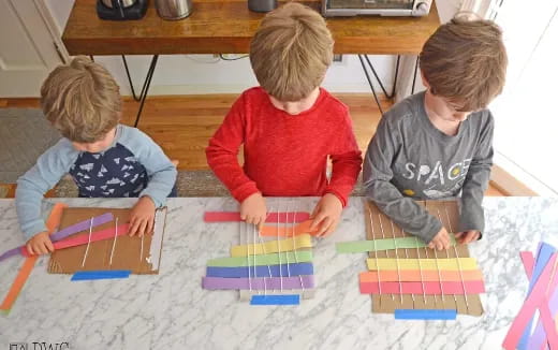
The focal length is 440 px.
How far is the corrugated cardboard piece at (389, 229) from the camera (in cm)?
100.8
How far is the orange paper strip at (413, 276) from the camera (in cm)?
97.0
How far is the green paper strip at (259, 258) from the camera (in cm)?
100.4
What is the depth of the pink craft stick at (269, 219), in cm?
108.0
